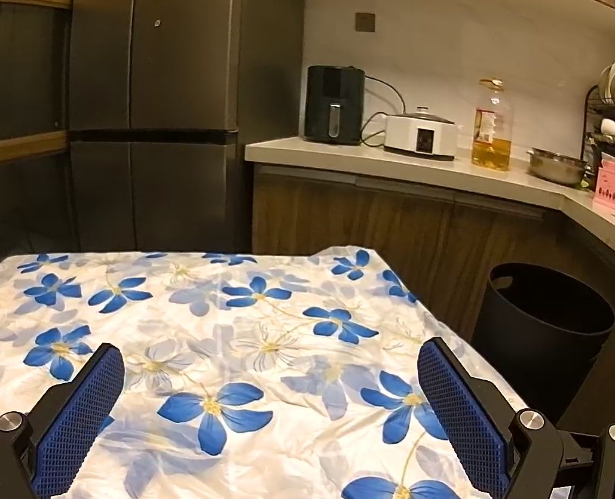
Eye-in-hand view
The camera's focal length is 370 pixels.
How far is the black trash bin at (545, 331) located from the dark fridge at (168, 74)?
Options: 0.518 m | 1.079 m
-> 1.079 m
How far is the air fryer at (334, 104) located from pixel (398, 479)?
Options: 2.364 m | 1.205 m
-> 1.205 m
How far is the oil bottle at (491, 128) located from pixel (70, 107)?
Options: 1.551 m | 0.814 m | 2.955 m
-> 1.551 m
How far is the counter at (425, 164) located from pixel (374, 3)?
Options: 0.862 m | 0.602 m
-> 0.862 m
How far is pixel (309, 147) located from pixel (281, 175)?
Options: 0.155 m | 0.043 m | 0.296 m | 0.081 m
-> 0.155 m
How far is pixel (400, 264) located from pixel (114, 166)?
Options: 0.376 m | 0.232 m | 0.988 m | 0.610 m
-> 0.988 m
Identify whichever of the black trash bin at (545, 331) and the oil bottle at (491, 128) lies farther from the camera.
Options: the oil bottle | the black trash bin
-> the oil bottle
